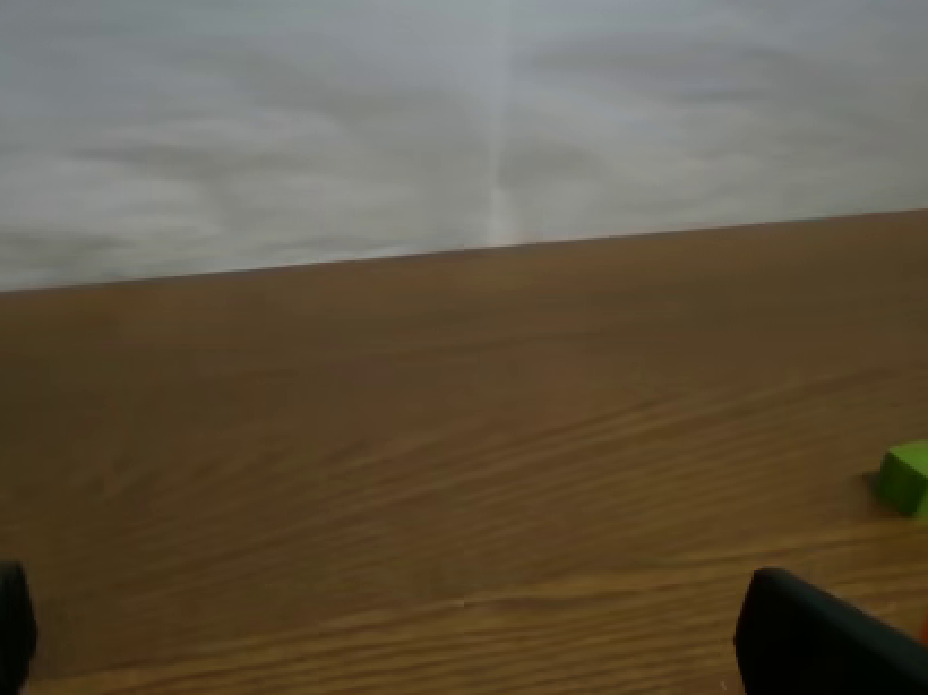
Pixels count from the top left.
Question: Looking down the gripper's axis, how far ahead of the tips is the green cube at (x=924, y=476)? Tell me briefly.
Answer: Estimated 9.2 inches.

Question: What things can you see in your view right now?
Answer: I can see a wooden surface, a pale wrinkled backdrop, a green block, dark gripper fingers and a bit of something orange-red.

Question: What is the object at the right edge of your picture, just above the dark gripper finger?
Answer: A green block, partly cut off

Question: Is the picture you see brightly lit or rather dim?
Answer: Rather dim

